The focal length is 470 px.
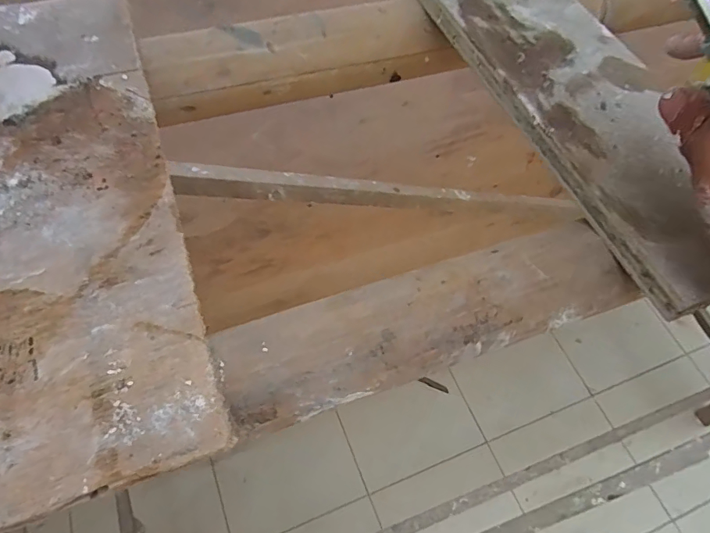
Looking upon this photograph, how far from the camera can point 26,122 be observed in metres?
0.284

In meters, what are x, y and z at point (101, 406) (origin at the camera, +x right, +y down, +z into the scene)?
(-0.108, 0.060, 0.196)

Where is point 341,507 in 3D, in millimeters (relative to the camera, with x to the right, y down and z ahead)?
(-37, 690, 1286)

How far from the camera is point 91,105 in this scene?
0.292 meters

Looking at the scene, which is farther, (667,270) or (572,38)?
(572,38)

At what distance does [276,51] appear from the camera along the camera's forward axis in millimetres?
355

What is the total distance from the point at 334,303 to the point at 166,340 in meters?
0.083

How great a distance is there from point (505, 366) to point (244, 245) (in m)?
0.965

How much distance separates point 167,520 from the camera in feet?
4.147

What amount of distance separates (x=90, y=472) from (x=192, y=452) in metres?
0.039

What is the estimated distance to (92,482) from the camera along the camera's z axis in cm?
18.0

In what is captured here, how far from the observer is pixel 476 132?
1043 mm

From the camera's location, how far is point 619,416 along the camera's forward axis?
1295mm

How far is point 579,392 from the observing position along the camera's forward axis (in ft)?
4.817

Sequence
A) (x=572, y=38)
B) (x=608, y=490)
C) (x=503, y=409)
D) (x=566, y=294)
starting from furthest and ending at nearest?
(x=503, y=409)
(x=608, y=490)
(x=572, y=38)
(x=566, y=294)

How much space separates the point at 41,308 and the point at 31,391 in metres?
0.042

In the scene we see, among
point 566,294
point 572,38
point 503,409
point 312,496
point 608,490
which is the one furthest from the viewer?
point 503,409

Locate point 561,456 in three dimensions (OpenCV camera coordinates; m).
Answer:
(0.517, 0.475, 1.127)

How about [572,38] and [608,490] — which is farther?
[608,490]

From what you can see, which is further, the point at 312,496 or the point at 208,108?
the point at 312,496

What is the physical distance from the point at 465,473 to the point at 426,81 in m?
1.070

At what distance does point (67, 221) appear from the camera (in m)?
0.248

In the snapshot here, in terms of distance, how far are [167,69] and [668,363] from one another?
1.680 metres
